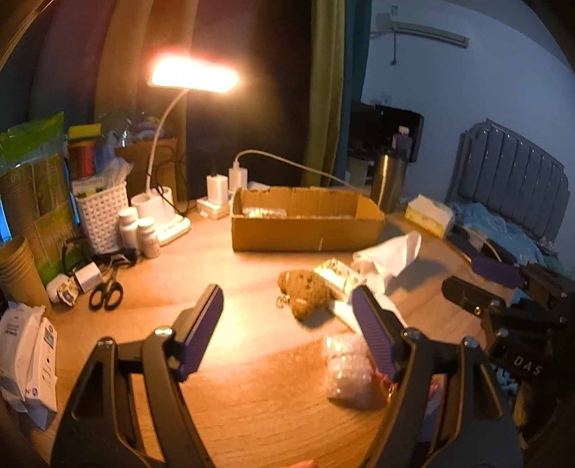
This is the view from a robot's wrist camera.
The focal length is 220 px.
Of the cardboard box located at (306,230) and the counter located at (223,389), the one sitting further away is the cardboard box.
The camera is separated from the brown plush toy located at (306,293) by 25 cm.
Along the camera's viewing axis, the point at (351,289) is 27 cm out.
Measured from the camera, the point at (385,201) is 52 cm away.
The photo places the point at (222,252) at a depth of 35 cm.
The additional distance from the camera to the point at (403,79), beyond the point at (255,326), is 132 cm.
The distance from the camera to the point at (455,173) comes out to 160 cm.
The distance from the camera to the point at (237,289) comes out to 28 cm.
